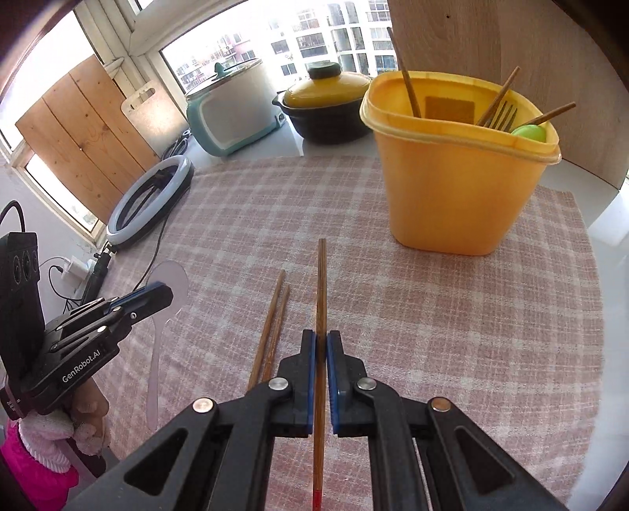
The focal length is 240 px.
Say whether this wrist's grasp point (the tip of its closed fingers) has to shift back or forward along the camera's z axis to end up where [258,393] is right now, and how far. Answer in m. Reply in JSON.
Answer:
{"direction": "back", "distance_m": 0.056}

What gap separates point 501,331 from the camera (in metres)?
0.165

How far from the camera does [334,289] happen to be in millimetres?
227

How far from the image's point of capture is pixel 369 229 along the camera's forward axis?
9.81 inches

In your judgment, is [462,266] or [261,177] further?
[261,177]

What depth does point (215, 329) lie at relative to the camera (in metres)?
0.239

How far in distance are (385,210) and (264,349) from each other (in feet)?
0.630

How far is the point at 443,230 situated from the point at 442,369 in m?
0.115

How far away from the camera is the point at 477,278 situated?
194 millimetres

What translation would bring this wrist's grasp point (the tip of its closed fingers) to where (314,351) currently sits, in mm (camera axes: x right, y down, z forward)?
(-2, -3, -29)

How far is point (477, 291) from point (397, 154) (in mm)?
146

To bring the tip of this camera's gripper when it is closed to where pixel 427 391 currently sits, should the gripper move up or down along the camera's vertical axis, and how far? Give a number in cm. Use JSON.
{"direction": "down", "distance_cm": 5.9}

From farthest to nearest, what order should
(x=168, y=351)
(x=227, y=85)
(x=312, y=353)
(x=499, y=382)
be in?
(x=227, y=85)
(x=168, y=351)
(x=499, y=382)
(x=312, y=353)

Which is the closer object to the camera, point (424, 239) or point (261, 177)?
point (424, 239)

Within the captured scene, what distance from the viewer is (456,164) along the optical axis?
0.115 m

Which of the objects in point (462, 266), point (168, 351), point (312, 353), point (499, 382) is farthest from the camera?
point (168, 351)

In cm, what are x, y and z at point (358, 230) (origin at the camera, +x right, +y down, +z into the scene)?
(4.5, -4.5, 25.2)

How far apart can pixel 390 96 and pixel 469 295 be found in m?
0.191

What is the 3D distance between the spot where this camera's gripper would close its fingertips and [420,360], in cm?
10.3

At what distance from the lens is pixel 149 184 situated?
46.9 centimetres

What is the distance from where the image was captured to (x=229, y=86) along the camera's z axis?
29.9 cm

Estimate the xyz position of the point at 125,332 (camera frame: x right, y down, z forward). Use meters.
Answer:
(-0.132, 0.041, 0.124)

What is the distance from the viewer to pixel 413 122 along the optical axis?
103 mm

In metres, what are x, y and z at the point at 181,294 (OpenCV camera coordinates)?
(-0.111, 0.018, 0.176)

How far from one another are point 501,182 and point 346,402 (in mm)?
152

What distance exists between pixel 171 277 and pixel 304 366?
5.54 inches

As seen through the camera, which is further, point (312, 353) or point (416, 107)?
point (416, 107)
